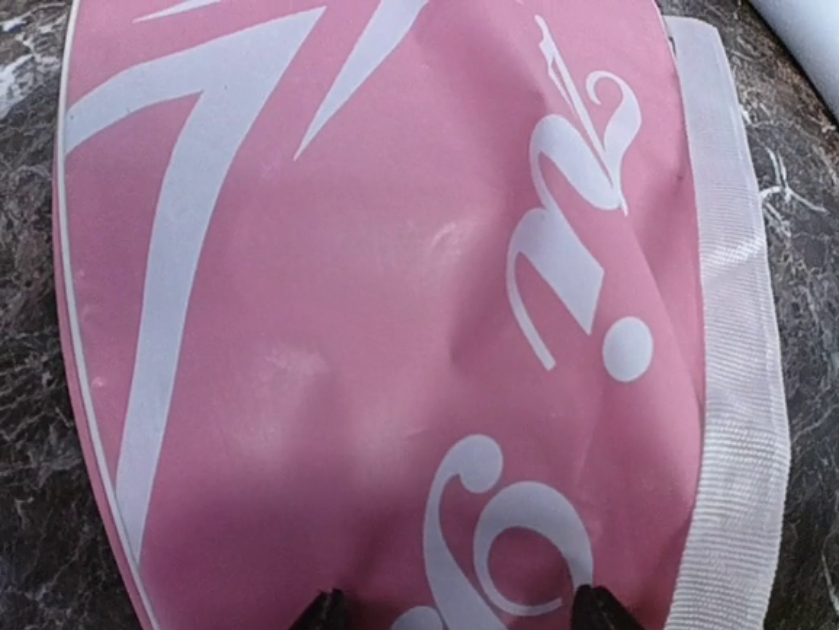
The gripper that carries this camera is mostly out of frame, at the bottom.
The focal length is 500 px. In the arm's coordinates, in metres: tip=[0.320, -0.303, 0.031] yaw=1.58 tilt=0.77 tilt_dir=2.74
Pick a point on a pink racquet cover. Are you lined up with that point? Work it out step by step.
Pink racquet cover: pixel (436, 363)
Where the gripper would land if it went straight down: (458, 610)
Error right in the picture: about -0.006 m
Error up in the picture: about 0.052 m
Picture right, in the arm's axes = (cos(yaw), sin(yaw)) = (cos(1.58), sin(1.58)) = (-0.009, 1.000)
Picture up, in the arm's axes = (-sin(yaw), cos(yaw)) = (-1.000, -0.009)
Move = error right * picture right + error up * picture up = -0.006 * (-0.009, 1.000) + 0.052 * (-1.000, -0.009) = (-0.052, -0.006) m
New position = tip + move = (0.320, -0.303) + (-0.052, -0.006) = (0.268, -0.309) m
Length of the move = sqrt((-0.052)^2 + (-0.006)^2) = 0.052 m
Lined up (within 0.02 m)? 0.052 >= 0.02, so no
